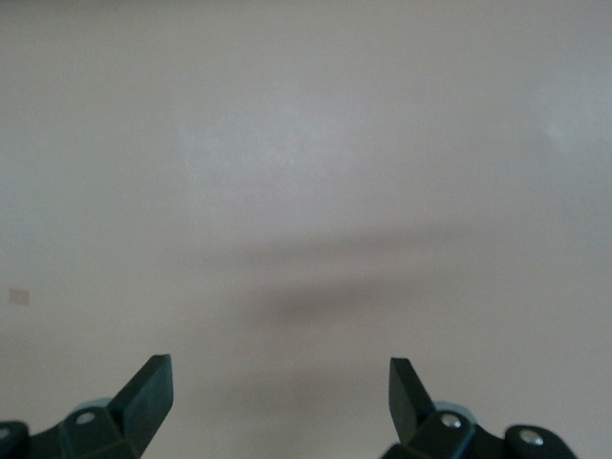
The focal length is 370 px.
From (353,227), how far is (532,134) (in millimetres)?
302

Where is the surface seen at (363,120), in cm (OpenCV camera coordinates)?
(8.2, -16.3, 54.4)

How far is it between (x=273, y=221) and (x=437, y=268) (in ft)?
0.86

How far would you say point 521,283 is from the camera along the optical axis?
0.57m

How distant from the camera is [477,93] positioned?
54.3cm

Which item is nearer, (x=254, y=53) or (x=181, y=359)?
(x=254, y=53)

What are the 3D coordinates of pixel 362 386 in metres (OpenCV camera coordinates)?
(0.087, 0.248, 0.587)

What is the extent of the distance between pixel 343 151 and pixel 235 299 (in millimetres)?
277

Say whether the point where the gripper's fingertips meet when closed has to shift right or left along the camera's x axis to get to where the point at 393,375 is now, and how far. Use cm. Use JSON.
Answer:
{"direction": "right", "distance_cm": 4.4}

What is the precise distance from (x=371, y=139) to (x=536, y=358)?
43.6 cm

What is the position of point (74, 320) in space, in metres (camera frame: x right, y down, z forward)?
(-0.362, 0.139, 0.567)

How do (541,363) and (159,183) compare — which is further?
(541,363)

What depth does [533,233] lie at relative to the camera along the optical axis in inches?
22.28

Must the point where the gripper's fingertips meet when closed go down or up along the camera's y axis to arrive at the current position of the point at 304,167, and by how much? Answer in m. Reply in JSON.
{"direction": "up", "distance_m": 0.153}

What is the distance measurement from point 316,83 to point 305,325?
1.194 feet

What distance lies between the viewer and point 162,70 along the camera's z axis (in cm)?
53.1

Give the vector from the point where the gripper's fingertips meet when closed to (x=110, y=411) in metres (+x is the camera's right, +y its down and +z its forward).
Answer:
(-0.051, -0.003, -0.050)

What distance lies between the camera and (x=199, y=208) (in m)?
0.55

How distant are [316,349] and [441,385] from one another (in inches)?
8.22

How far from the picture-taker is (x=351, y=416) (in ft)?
1.94

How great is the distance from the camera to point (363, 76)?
21.17 inches

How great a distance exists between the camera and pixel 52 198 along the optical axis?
54.8 cm

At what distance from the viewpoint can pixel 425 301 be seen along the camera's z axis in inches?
22.60

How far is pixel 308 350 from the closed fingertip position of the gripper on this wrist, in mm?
434

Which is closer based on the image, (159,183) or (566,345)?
(159,183)
